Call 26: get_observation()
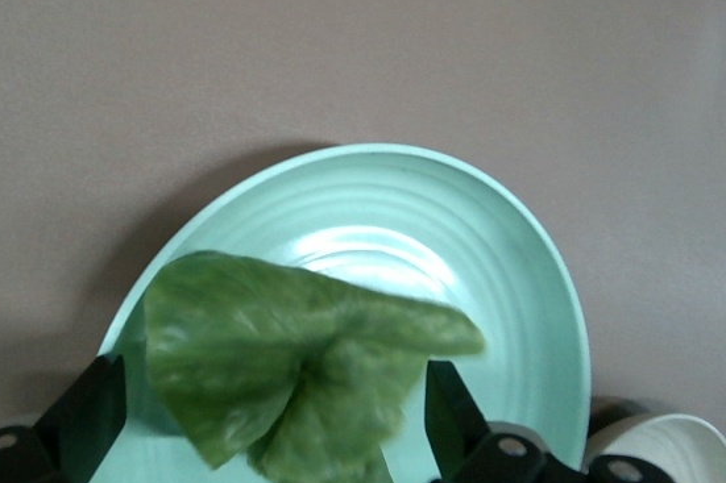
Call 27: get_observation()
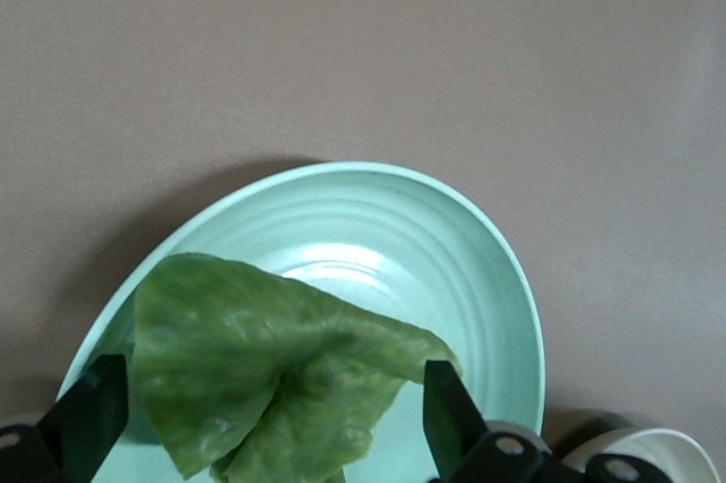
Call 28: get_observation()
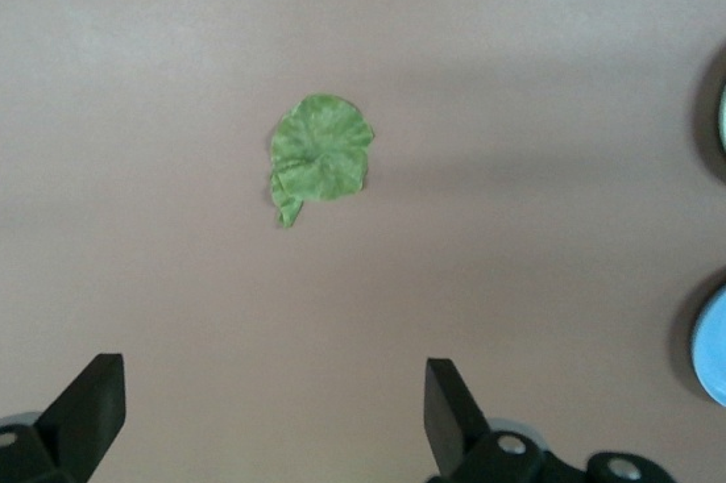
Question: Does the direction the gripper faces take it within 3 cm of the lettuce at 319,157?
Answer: No

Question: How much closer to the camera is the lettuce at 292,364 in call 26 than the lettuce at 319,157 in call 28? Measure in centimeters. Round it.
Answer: 38 cm

